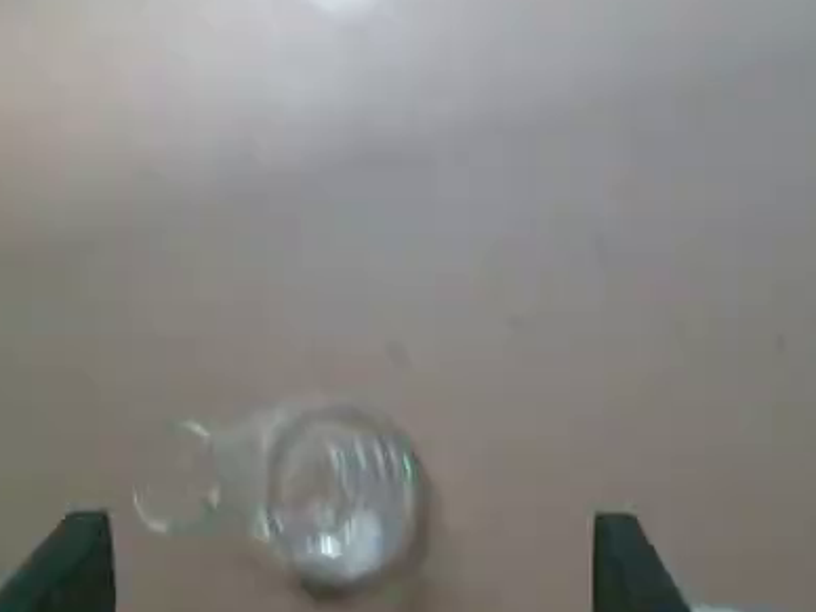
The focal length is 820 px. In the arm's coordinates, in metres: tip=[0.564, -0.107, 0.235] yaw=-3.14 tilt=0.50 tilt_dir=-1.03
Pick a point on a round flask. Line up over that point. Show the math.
Round flask: pixel (341, 497)
Spot straight below the gripper: (528, 507)
Gap right in the image ≈ -0.090 m
Gap up in the image ≈ 0.005 m
Image right, in the arm's axes = (cos(yaw), sin(yaw)) = (cos(-3.14), sin(-3.14)) = (-1.000, -0.002)
Image up, in the arm's axes = (-sin(yaw), cos(yaw)) = (0.002, -1.000)
Move = gap right * image right + gap up * image up = -0.090 * (-1.000, -0.002) + 0.005 * (0.002, -1.000) = (0.090, -0.005) m
New position = tip + move = (0.564, -0.107) + (0.090, -0.005) = (0.654, -0.112) m
Length of the move = sqrt(0.090^2 + (-0.005)^2) = 0.090 m
Already lined up (within 0.02 m)? 0.090 >= 0.02, so no
